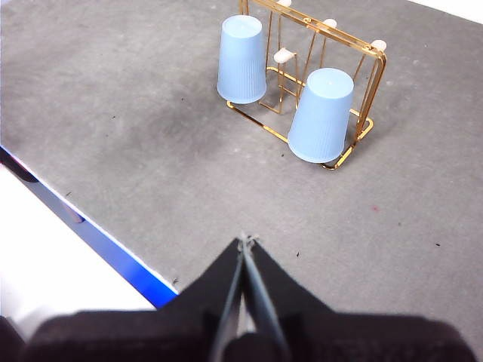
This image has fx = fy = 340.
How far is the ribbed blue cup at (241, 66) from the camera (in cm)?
46.8
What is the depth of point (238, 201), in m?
0.491
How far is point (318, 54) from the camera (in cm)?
65.7
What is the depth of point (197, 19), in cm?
72.7
